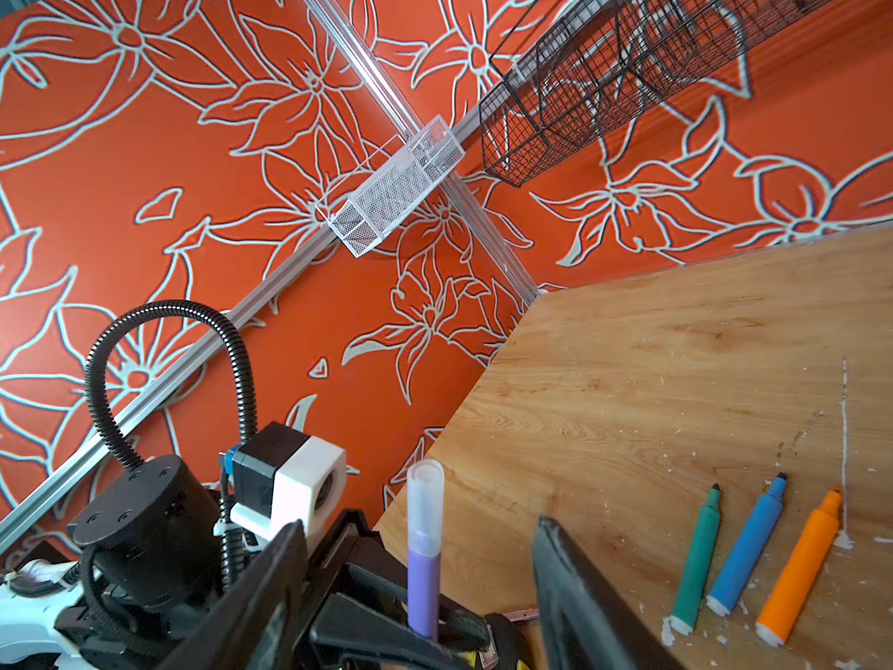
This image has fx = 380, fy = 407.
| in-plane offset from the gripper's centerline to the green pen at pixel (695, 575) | right by 22.7 cm, down by 22.2 cm |
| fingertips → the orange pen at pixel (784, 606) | 32.9 cm |
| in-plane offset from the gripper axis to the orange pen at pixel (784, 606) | right by 25.4 cm, down by 19.2 cm |
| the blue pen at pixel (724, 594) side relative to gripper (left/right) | right |
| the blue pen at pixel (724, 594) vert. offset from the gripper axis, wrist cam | down by 21.2 cm |
